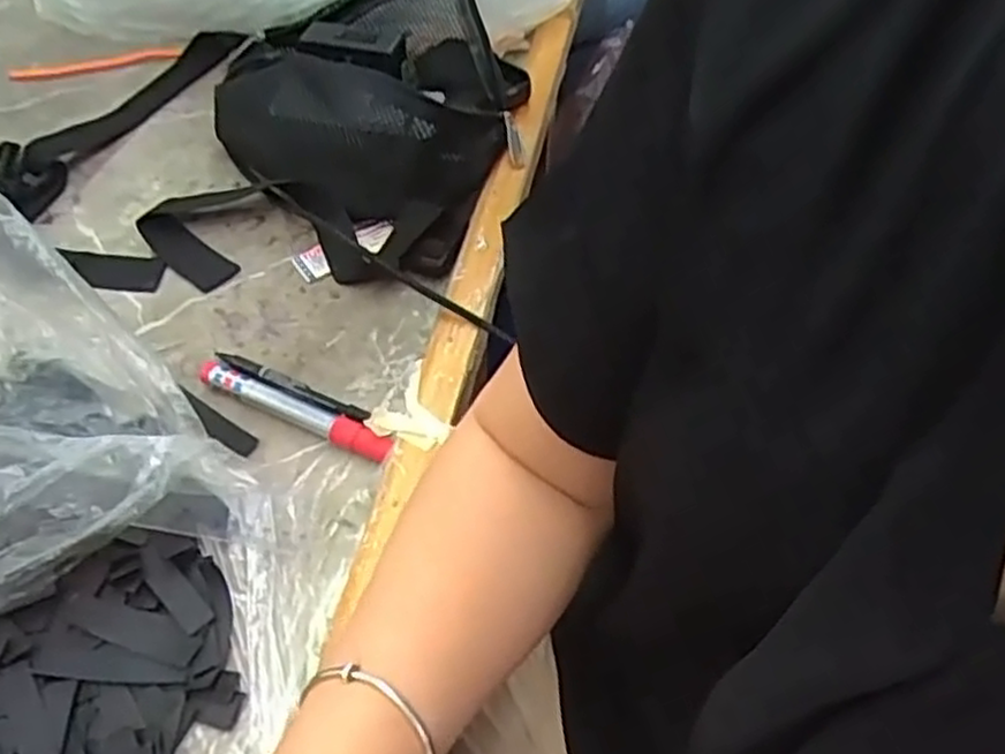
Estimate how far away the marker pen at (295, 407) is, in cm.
50.2
